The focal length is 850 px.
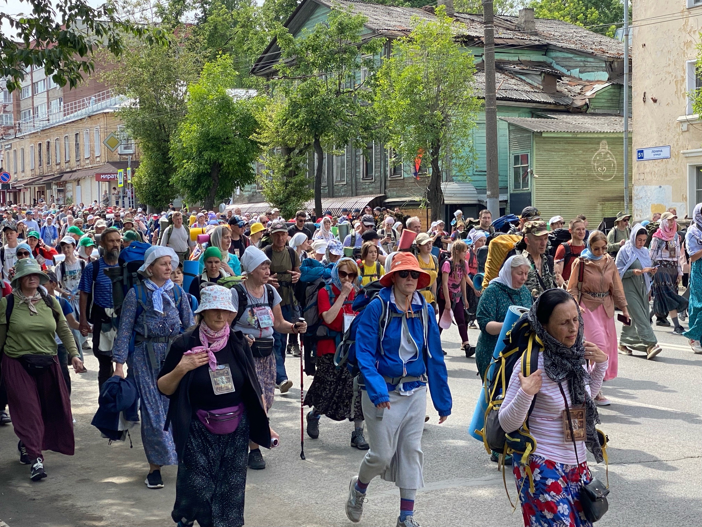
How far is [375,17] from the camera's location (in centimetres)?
4222

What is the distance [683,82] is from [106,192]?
46.4 meters

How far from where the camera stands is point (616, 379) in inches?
413

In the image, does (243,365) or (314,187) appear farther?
(314,187)

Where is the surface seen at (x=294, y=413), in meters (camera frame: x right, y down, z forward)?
(-0.61, 1.61, 9.12)

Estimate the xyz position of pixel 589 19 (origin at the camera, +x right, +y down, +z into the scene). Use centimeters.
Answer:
(1729, -1766, 6153)

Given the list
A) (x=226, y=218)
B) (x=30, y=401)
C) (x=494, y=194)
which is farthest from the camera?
(x=226, y=218)

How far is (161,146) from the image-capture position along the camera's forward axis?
155ft

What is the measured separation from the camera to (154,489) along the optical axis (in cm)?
668

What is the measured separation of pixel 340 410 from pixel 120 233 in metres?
3.35

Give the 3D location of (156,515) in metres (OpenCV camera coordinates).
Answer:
(-1.39, 1.79, 6.04)

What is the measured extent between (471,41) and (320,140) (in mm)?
10693

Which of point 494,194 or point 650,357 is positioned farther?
point 494,194

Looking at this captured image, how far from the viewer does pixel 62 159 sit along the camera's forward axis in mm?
73062

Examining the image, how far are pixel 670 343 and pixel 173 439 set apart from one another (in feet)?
33.7

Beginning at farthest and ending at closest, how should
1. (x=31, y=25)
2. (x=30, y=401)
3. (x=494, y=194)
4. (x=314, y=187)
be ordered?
(x=314, y=187) → (x=494, y=194) → (x=31, y=25) → (x=30, y=401)

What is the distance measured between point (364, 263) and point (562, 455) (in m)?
5.71

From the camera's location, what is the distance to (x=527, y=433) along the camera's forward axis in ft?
13.9

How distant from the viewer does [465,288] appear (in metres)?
13.2

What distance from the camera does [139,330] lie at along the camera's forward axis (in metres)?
6.66

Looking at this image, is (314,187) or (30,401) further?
(314,187)

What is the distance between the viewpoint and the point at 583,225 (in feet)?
37.0

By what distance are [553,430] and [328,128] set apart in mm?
29512
